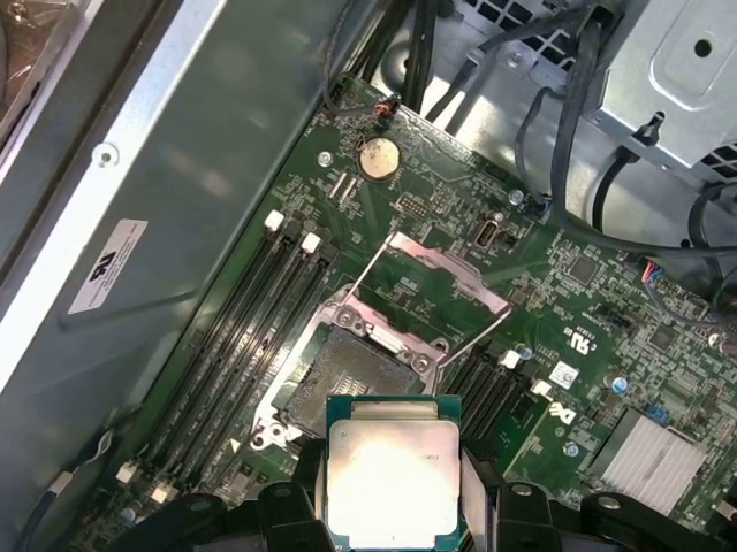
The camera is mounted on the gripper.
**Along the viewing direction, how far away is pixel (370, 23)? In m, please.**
0.242 m

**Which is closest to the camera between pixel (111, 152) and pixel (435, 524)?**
pixel (111, 152)

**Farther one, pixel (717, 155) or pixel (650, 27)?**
pixel (717, 155)

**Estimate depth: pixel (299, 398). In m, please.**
0.241 m

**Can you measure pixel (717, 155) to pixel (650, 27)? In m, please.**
0.119 m

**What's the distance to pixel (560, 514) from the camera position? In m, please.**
0.110 m

